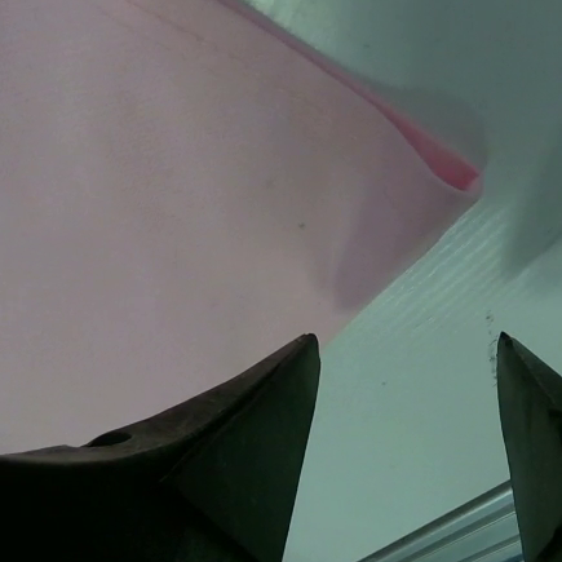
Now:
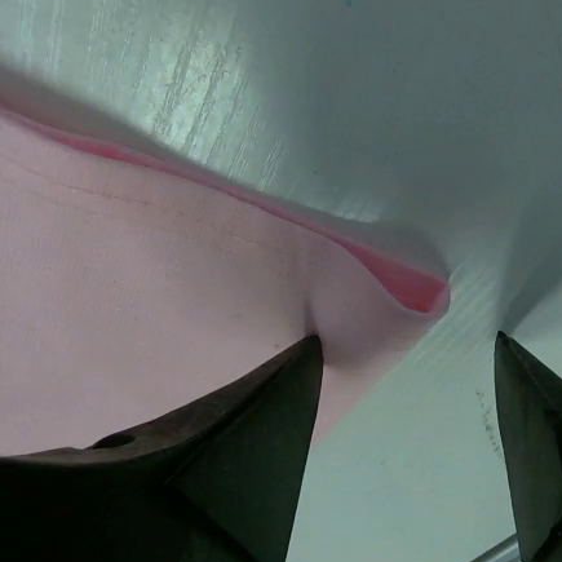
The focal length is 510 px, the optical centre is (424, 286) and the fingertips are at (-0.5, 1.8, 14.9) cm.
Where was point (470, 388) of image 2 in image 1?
[481, 311]
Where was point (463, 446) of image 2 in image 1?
[465, 376]
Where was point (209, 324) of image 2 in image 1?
[240, 191]
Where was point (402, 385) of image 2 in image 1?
[414, 297]
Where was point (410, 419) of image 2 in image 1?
[417, 337]
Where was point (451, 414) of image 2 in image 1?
[458, 338]
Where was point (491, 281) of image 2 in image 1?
[513, 197]
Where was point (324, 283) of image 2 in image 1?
[359, 156]
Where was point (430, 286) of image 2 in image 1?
[464, 172]
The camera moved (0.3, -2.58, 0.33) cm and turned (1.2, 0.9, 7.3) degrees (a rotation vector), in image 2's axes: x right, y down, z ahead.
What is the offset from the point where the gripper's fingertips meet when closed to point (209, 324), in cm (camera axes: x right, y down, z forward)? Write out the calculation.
Match in image 1: (240, 191)
Lens distortion: small
Without the rotation = (240, 191) rotated by (-1.2, -0.9, -7.3) degrees = (222, 226)
Parallax in y = 226 - 324 = -98 px
Pixels from centre = 226 - 286 = -60 px
Depth = (focal length * move down - pixels from centre * move ahead) / parallax = (510 * (-2.58) - (-60) * 0.33) / (-98) = (-1315.8 - (-19.8)) / (-98) = -1296 / (-98) = 13.2 cm
Right of the camera = (x - centre x) * depth / focal length = (209 - 424) * 13.2 / 510 = -5.6 cm
Down from the camera = (y - centre y) * depth / focal length = (324 - 286) * 13.2 / 510 = 1.0 cm
Offset = (right, down, depth) - fingertips = (-5.6, 1.0, 13.2) - (-0.5, 1.8, 14.9) = (-5.1, -0.8, -1.7) cm
Is that point where the fingertips would close? no
